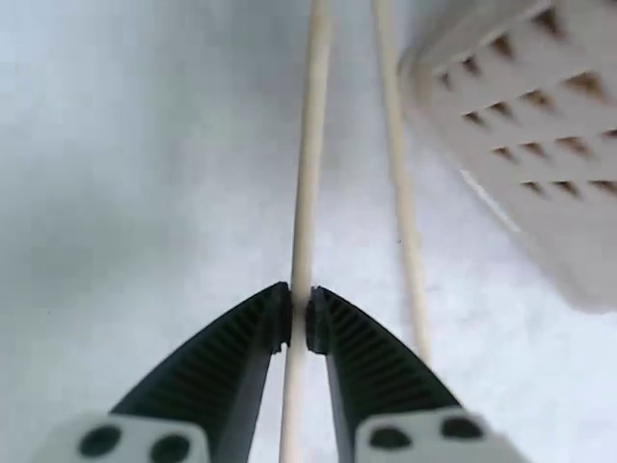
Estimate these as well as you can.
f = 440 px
> Which has more distance from the camera: point <443, 115> or point <74, 436>?
point <443, 115>
> Tell me the distance between the camera and point <549, 422>. In cm, please. Number only.
21.3
> Estimate the camera's range to point <115, 320>. In cm, please. Number only.
17.9
> Point <595, 359> and point <71, 414>: which is further from the camera?
point <595, 359>
> is the camera less than 40 cm away from point <53, 181>
yes
> how far between point <71, 414> and point <53, 181>
In cm, please. Number only.
9.4
